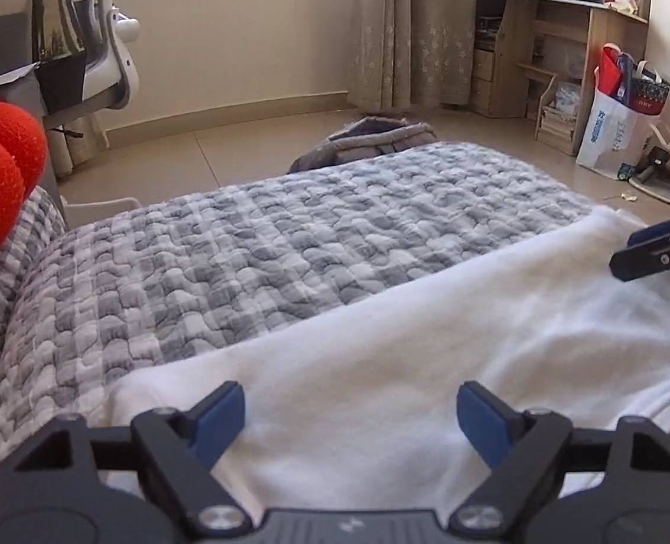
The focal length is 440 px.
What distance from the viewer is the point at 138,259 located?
0.297 m

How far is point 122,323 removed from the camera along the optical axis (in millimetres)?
244

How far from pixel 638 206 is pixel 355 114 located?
1.403 m

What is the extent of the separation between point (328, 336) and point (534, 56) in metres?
2.515

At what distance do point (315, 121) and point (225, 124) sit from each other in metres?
0.443

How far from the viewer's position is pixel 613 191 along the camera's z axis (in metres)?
1.452

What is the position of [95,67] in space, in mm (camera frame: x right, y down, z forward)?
(-517, -442, 776)

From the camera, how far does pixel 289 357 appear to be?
0.580ft

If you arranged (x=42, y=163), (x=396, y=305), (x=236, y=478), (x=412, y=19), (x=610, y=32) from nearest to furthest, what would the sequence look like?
(x=236, y=478)
(x=396, y=305)
(x=42, y=163)
(x=610, y=32)
(x=412, y=19)

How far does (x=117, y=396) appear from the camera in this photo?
0.483ft

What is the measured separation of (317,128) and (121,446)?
1.975 meters

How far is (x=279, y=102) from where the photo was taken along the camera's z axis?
2.092m

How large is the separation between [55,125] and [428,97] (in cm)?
184.9

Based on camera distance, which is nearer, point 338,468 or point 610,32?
point 338,468

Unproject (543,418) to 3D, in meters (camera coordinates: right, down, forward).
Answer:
(0.050, 0.035, 0.093)

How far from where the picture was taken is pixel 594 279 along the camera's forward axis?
224 millimetres

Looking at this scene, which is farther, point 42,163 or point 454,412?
point 42,163

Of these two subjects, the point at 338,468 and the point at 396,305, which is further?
the point at 396,305

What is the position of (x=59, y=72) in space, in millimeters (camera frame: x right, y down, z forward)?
(-535, -388, 669)

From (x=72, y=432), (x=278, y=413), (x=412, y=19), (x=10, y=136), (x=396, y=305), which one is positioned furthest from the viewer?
(x=412, y=19)

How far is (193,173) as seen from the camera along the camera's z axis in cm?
152.9

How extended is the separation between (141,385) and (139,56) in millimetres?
2033

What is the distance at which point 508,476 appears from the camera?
0.224 feet
